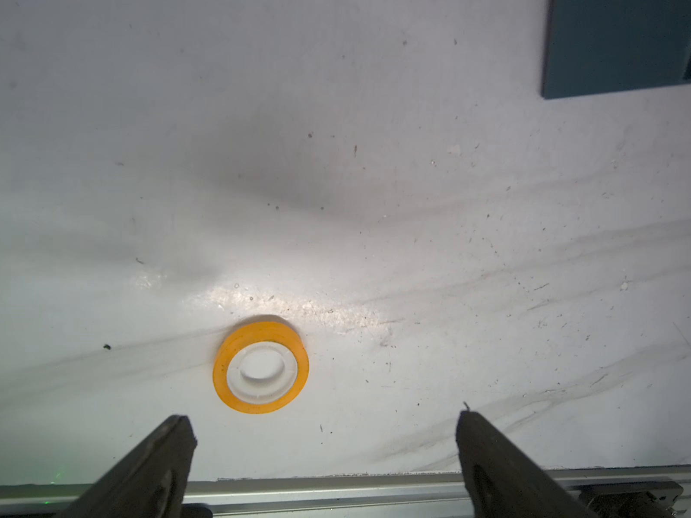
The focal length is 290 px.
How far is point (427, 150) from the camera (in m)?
0.16
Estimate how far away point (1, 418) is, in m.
0.14
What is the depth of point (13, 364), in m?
0.14
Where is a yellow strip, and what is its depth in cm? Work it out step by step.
Location: (262, 331)
Opposite edges: (214, 367), (309, 367)
Apparent span = 309 - 214 = 95 px
Physical span: about 5.5 cm
Distance = focal length * physical span / apparent span = 290 * 5.5 / 95 = 16.8 cm
